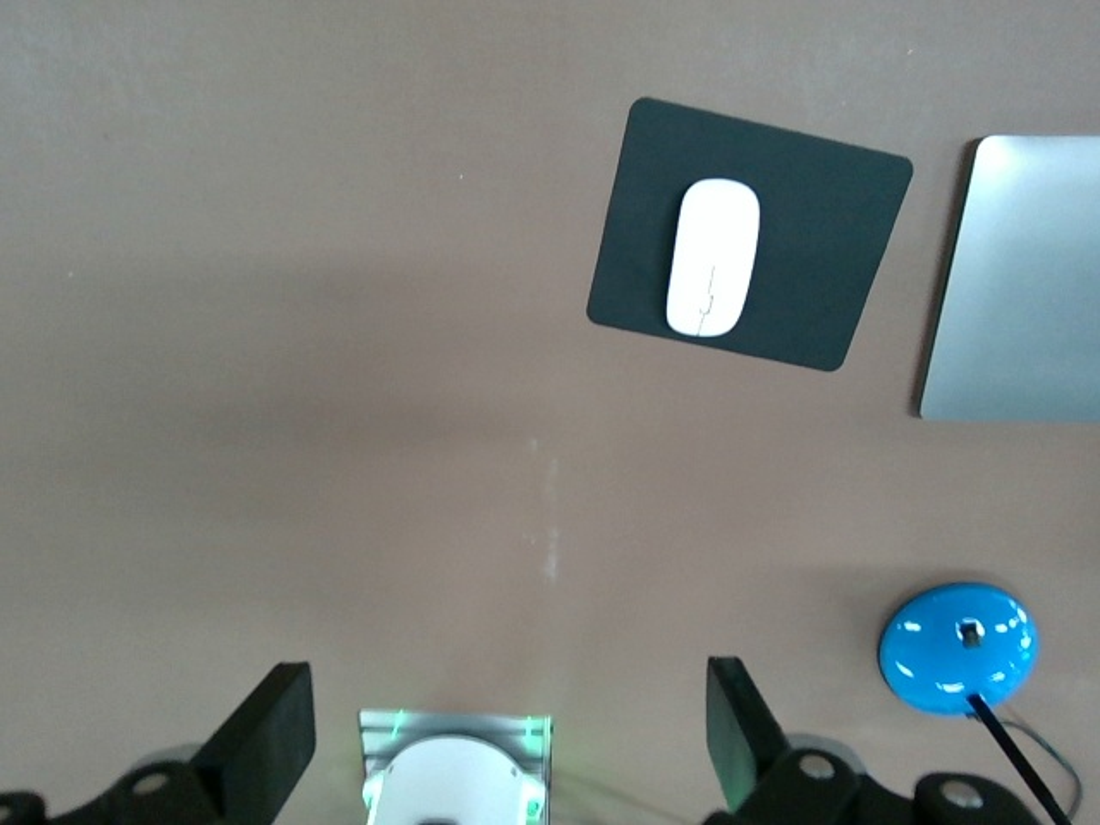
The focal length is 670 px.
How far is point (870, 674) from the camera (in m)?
0.639
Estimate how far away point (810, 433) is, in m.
0.547
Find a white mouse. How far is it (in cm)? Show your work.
Location: (719, 210)
Opposite edges: (702, 335), (725, 179)
Span in pixels = sqrt((725 - 702)**2 + (335 - 179)**2) = 158 px
True span ~ 11.1 cm
Depth = focal length * true span / span in pixels = 670 * 11.1 / 158 = 47.1 cm
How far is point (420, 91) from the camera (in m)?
0.456
